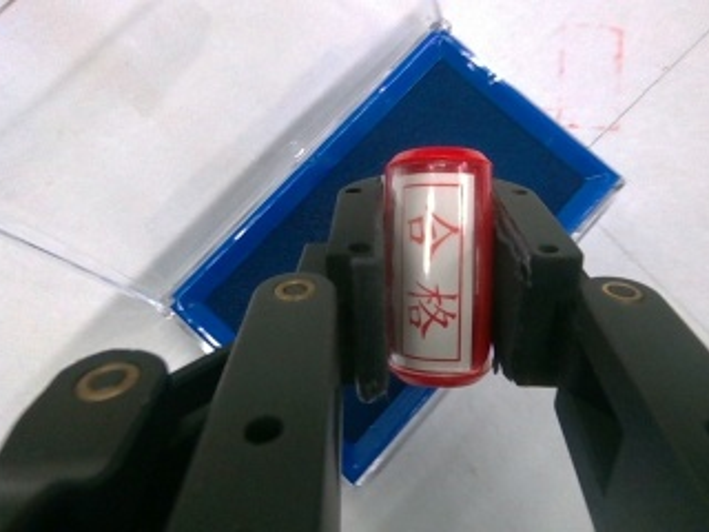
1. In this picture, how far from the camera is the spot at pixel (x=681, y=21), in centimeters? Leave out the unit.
17.6
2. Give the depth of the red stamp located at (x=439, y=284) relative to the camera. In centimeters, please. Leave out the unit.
9.5
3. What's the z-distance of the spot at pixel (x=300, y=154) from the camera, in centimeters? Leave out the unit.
18.0
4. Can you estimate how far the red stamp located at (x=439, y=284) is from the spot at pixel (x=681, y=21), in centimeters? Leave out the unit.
16.9
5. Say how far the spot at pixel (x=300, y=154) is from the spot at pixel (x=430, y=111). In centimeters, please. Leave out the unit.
5.0
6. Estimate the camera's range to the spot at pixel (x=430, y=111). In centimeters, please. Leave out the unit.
16.3
